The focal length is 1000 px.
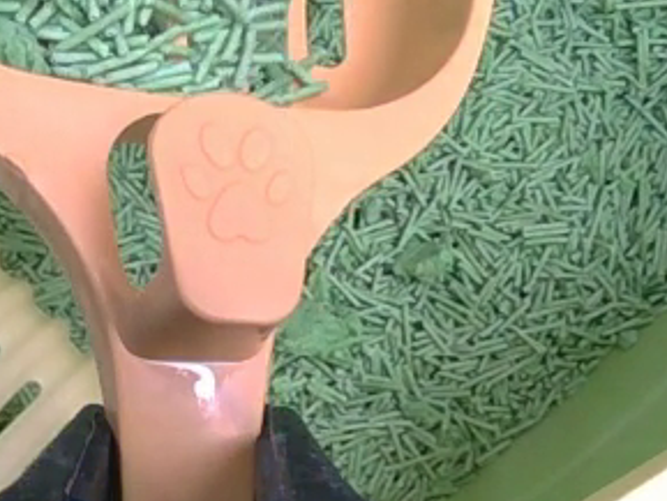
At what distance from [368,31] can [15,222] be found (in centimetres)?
14.3

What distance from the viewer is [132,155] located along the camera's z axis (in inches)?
5.15

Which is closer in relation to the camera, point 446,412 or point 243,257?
point 243,257

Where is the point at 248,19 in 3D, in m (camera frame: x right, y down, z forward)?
(-0.014, -0.036, 0.158)

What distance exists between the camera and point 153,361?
0.125 m

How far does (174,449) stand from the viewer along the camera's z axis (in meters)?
0.124

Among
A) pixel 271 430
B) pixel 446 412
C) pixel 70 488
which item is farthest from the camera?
pixel 446 412

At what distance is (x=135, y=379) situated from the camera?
0.405 ft

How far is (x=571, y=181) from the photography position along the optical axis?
0.291 meters

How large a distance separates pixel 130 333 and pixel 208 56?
0.052 m

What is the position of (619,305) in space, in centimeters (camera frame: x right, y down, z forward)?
(8.0, 1.6, 29.2)

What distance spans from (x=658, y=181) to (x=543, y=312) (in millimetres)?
53

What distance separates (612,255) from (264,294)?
7.81 inches

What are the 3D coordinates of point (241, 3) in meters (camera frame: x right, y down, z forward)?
(-0.015, -0.038, 0.158)

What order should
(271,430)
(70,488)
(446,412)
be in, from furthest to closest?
(446,412) → (271,430) → (70,488)

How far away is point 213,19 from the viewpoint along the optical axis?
0.511 ft

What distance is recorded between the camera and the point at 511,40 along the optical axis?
29.4 cm

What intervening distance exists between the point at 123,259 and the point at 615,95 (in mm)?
218

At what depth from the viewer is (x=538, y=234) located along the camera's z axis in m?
0.286

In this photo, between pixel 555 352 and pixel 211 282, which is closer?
pixel 211 282

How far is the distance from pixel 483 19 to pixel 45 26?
0.066 m

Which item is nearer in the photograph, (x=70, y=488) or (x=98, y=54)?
(x=70, y=488)

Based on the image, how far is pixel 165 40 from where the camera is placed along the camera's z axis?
152 mm
